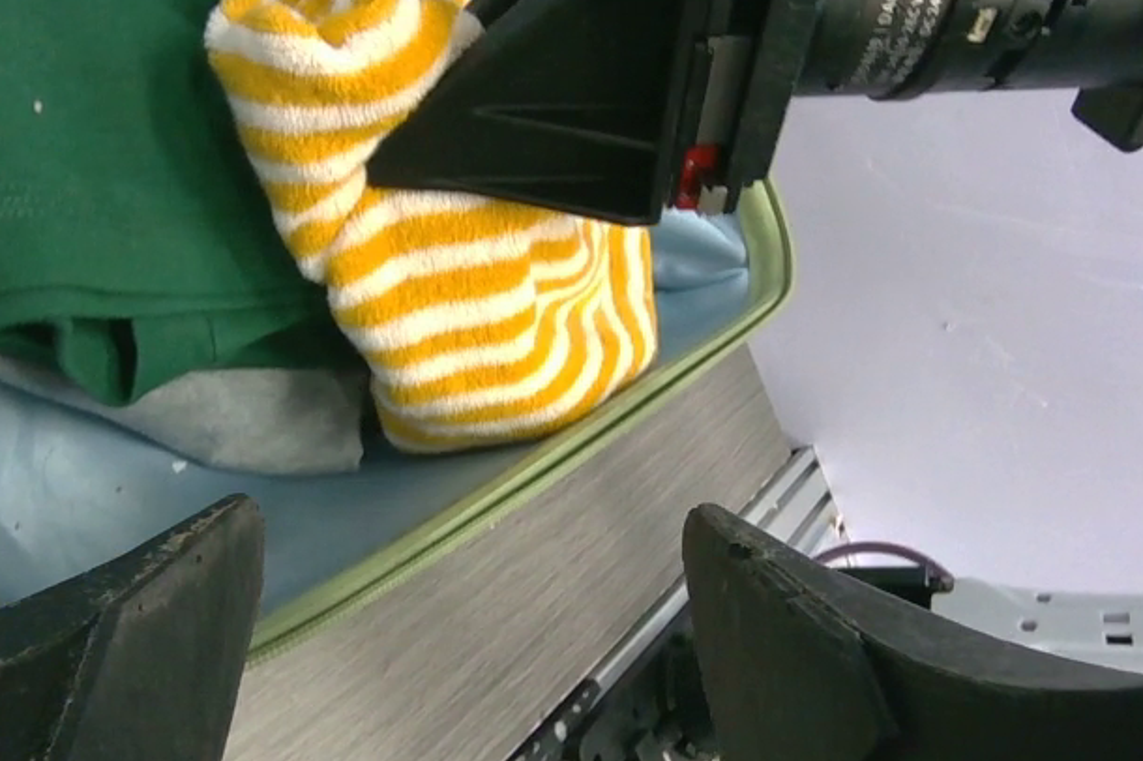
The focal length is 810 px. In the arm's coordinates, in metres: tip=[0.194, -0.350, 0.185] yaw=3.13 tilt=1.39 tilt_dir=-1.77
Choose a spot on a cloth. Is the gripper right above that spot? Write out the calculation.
Cloth: pixel (79, 252)
Where the gripper would land: (317, 573)
Offset right in the image ≈ -0.060 m
Offset up in the image ≈ 0.067 m
Image right, in the arm's axes = (cos(yaw), sin(yaw)) = (cos(3.13), sin(3.13)) = (-1.000, 0.012)
Image up, in the arm's axes = (-sin(yaw), cos(yaw)) = (-0.012, -1.000)
Move = offset right × image right + offset up × image up = -0.060 × (-1.000, 0.012) + 0.067 × (-0.012, -1.000) = (0.059, -0.068) m
New position = tip + move = (0.194, -0.350) + (0.059, -0.068) = (0.253, -0.418) m
Length of the move = √(0.059² + (-0.068)²) = 0.090 m
Lined up (within 0.02 m)? 0.090 ≥ 0.02, so no
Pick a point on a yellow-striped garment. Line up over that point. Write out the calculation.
Yellow-striped garment: pixel (493, 308)
Where the gripper would land: (317, 573)
Offset right in the image ≈ 0.048 m
Offset up in the image ≈ 0.089 m
Image right, in the arm's axes = (cos(yaw), sin(yaw)) = (cos(3.13), sin(3.13)) = (-1.000, 0.012)
Image up, in the arm's axes = (-sin(yaw), cos(yaw)) = (-0.012, -1.000)
Move = offset right × image right + offset up × image up = 0.048 × (-1.000, 0.012) + 0.089 × (-0.012, -1.000) = (-0.049, -0.088) m
New position = tip + move = (0.194, -0.350) + (-0.049, -0.088) = (0.145, -0.438) m
Length of the move = √((-0.049)² + (-0.088)²) = 0.101 m
Lined up before the move (within 0.02 m)? 0.101 ≥ 0.02, so no
